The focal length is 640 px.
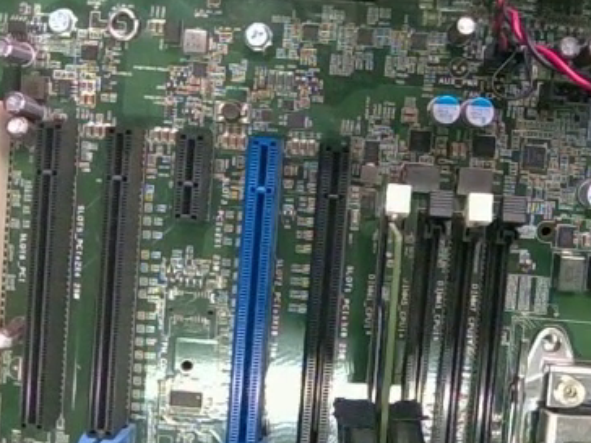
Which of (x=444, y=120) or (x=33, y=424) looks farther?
(x=33, y=424)

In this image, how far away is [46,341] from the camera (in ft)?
0.656

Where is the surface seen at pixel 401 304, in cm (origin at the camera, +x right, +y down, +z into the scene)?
(3.1, 2.4, 18.8)

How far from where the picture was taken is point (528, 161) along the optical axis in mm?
183

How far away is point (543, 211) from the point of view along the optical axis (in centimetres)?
18.4

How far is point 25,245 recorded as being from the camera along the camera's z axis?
0.659 feet

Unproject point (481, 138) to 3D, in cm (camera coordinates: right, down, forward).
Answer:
(5.5, -2.4, 18.4)

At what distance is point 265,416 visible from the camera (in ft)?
0.651

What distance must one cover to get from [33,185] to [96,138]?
23 mm

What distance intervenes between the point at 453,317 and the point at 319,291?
0.133ft

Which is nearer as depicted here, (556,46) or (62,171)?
(556,46)

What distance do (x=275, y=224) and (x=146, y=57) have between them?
0.207ft

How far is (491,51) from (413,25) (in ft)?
0.079

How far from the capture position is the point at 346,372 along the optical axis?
0.194m

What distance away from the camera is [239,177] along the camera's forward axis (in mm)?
193

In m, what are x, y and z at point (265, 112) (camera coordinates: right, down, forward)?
(-0.009, -0.032, 0.190)

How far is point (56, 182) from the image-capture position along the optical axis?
19.5cm

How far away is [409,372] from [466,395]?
0.73 inches

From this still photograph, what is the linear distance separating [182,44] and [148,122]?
0.083 ft

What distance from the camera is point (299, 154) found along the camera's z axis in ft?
0.624
